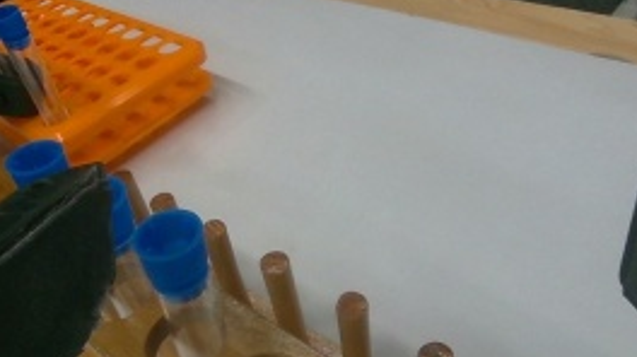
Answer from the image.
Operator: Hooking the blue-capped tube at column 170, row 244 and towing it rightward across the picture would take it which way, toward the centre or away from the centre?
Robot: Toward the centre.
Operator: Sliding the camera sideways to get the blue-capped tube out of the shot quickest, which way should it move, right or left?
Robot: Right.
